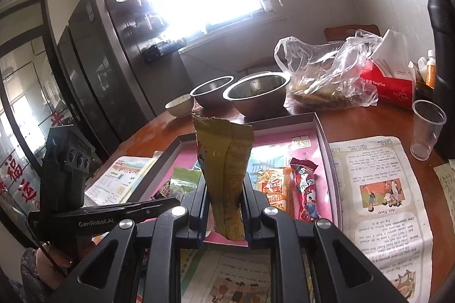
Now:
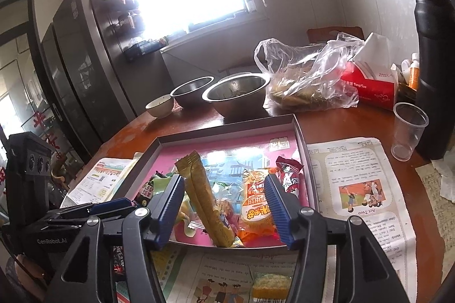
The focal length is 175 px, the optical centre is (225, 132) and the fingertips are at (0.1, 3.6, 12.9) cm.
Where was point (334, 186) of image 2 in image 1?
[355, 184]
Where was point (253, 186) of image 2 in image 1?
[268, 185]
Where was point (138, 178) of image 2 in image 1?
[158, 176]
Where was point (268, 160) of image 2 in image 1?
[289, 158]
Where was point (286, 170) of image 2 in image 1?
[301, 171]
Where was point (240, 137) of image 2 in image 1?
[261, 136]
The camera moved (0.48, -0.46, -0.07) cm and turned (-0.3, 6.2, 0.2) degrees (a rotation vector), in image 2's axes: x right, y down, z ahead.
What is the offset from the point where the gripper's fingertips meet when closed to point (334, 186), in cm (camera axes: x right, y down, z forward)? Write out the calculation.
Same point in image 1: (355, 184)
Lens distortion: too large to triangulate
Depth by eye ~ 19.4 cm
Right of the camera ~ 14.5 cm
Down from the camera ~ 7.2 cm
Offset = (right, down, depth) - fingertips = (14.5, 7.2, 19.4) - (0.1, 3.6, 12.9) = (14.4, 3.6, 6.5) cm
Between the fingers? no
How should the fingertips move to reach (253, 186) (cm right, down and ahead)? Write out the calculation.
Same point in image 1: (268, 185)
Lens distortion: small
Without the rotation = (268, 185) rotated by (0.3, -6.2, -0.2) degrees = (248, 183)
Parallax in x = 248 - 253 = -5 px, too small to triangulate
Depth by eye ~ 20.0 cm
Right of the camera ~ 3.3 cm
Down from the camera ~ 6.4 cm
Offset = (right, down, depth) - fingertips = (3.3, 6.4, 20.0) - (0.1, 3.6, 12.9) = (3.2, 2.8, 7.1) cm
Between the fingers? no
